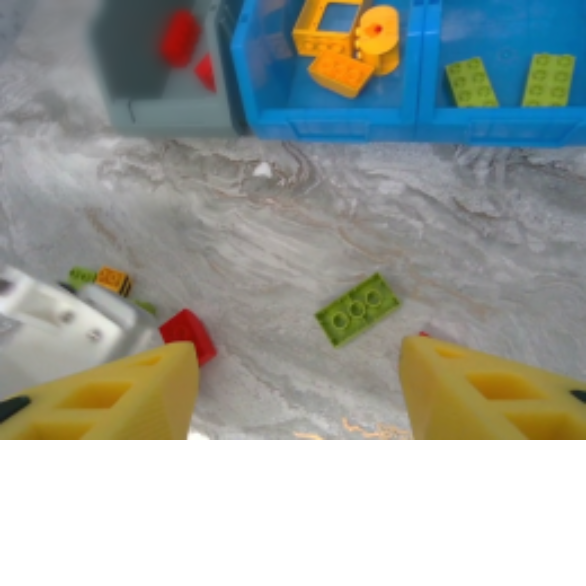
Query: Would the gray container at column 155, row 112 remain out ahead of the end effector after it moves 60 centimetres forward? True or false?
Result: False
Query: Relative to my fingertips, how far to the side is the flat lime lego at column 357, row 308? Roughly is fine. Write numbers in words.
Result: Right: five centimetres
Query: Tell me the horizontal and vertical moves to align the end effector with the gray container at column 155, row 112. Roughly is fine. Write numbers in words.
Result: Left: fifteen centimetres; up: two centimetres
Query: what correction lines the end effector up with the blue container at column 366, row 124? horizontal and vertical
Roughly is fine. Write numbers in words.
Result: Right: six centimetres; up: two centimetres
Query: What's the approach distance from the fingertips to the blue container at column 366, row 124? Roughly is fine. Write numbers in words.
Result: Twenty-four centimetres
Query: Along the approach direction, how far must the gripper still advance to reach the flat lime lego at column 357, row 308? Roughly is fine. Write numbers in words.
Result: Sixteen centimetres
